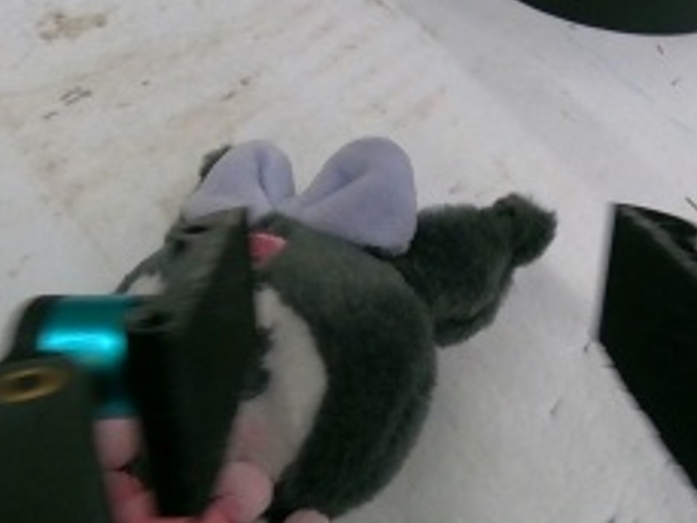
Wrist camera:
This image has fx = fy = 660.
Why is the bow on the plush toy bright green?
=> The bow isn't bright green; it is a pale lavender color.
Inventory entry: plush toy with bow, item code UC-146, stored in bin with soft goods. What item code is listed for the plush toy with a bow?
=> Item code UC-146
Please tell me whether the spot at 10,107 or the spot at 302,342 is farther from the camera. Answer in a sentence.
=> The spot at 10,107 is more distant.
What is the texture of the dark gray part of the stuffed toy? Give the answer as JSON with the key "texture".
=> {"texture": "fuzzy"}
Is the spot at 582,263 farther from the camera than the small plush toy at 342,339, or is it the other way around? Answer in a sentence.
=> The spot at 582,263, it's more distant.
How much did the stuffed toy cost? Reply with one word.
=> Unknown
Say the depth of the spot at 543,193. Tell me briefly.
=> Approximately 18.6 centimeters.
